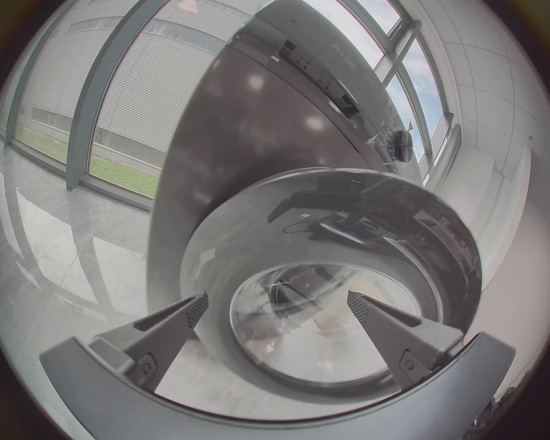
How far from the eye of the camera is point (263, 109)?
13.3cm

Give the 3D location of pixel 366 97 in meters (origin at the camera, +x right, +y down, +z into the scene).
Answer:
(0.121, -0.159, 0.140)

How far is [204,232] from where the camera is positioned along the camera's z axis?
16.5 cm

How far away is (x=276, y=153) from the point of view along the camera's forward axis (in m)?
0.17

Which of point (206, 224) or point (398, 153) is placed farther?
point (398, 153)

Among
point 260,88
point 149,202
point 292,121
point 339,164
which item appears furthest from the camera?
point 149,202

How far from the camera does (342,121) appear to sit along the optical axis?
0.16 meters

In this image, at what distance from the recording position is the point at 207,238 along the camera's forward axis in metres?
0.16

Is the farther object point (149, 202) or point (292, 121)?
point (149, 202)

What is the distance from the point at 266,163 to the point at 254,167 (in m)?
0.01

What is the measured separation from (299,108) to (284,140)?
42mm

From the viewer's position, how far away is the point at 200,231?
16.6cm

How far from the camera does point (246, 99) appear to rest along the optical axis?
123 millimetres

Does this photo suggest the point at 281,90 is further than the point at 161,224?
No

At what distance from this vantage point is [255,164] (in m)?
0.17

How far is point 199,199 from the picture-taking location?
6.65 inches

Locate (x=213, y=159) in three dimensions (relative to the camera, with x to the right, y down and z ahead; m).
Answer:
(-0.066, -0.065, 0.150)

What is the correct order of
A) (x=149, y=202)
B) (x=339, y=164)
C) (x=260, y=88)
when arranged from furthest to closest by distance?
(x=149, y=202) > (x=339, y=164) > (x=260, y=88)

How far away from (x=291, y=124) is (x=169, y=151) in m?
0.14

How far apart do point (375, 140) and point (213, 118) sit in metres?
0.22

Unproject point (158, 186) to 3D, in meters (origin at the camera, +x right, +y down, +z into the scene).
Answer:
(-0.135, -0.038, 0.145)

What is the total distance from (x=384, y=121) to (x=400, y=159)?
8.7cm

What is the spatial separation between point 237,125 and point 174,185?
9.8cm
